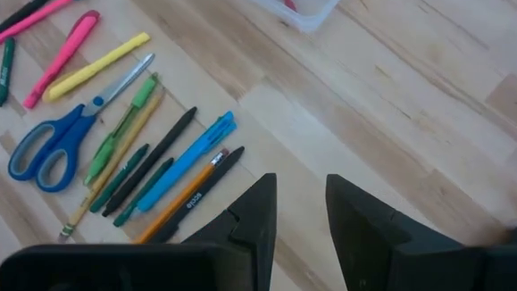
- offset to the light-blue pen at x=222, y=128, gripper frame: Left: 6.4 centimetres, down: 4.4 centimetres, forward: 19.1 centimetres
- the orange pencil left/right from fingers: Left: 8.2 centimetres
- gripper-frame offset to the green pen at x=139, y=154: Left: 15.4 centimetres, down: 7.2 centimetres, forward: 18.6 centimetres
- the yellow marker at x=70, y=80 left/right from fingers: Left: 24.3 centimetres
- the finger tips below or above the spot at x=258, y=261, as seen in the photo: Above
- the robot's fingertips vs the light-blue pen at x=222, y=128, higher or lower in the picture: Lower
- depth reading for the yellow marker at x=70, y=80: 32.8 centimetres
